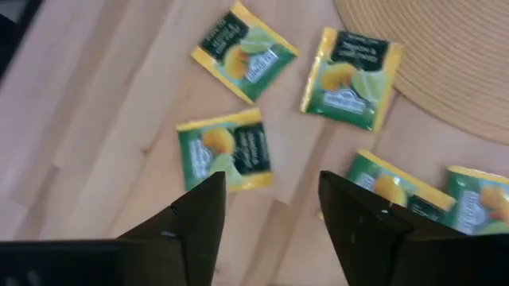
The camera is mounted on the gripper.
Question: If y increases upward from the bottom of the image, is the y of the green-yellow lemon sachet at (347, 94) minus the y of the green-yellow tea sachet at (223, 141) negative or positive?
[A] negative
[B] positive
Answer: [B] positive

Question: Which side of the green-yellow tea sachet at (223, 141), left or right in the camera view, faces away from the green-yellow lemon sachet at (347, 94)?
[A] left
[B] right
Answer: [A] left

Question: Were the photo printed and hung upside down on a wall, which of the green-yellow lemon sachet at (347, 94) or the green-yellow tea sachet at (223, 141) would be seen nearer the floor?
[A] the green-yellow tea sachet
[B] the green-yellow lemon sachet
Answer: [B] the green-yellow lemon sachet

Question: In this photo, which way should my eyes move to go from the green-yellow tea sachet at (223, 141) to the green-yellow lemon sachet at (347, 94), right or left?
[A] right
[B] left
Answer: [A] right

